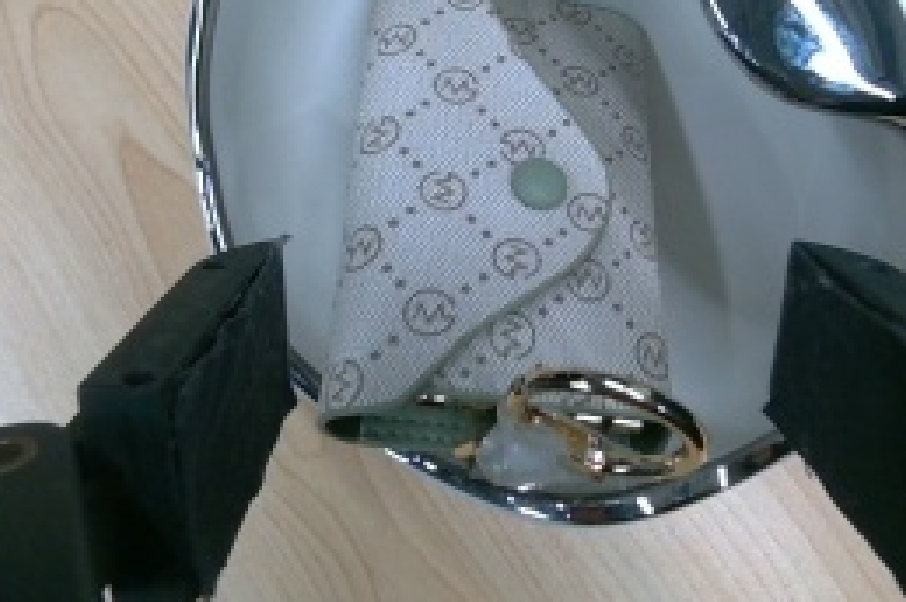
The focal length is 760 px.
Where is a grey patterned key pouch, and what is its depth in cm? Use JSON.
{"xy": [498, 292], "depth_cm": 12.8}
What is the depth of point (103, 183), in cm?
20.7
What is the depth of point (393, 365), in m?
0.121
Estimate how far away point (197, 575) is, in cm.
6.9
